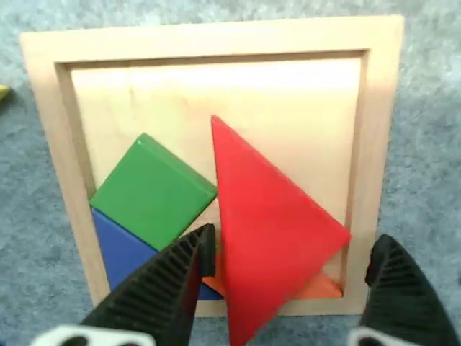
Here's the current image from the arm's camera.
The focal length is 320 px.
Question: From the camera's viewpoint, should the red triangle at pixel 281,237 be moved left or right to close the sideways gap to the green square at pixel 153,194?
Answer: left

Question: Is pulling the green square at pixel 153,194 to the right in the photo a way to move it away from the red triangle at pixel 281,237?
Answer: no

